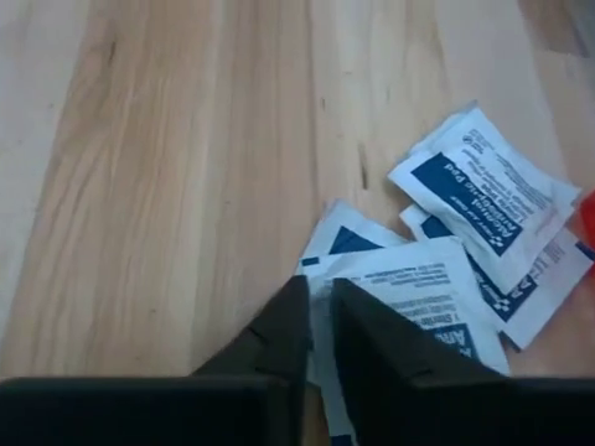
Measured across, the top white packet at pixel 500,203 comes to 0.038 m.
